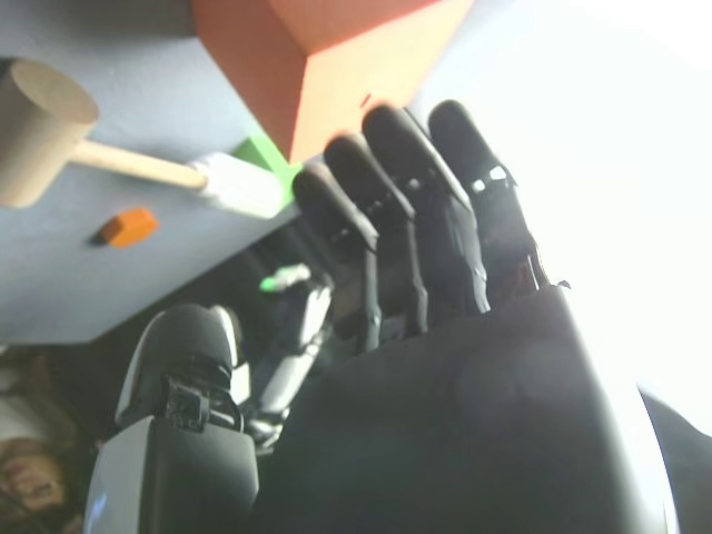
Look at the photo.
Q: Can you tell how far pixel (x=128, y=218) is from the camera?
A: 37.2 cm
Q: How far back from the lens is pixel (x=422, y=108)?
A: 69.5 cm
Q: Out of pixel (x=315, y=40) and pixel (x=120, y=219), which is closer in?
A: pixel (x=315, y=40)
Q: how far is pixel (x=128, y=218) from pixel (x=120, y=219) in real life
A: 0.7 cm
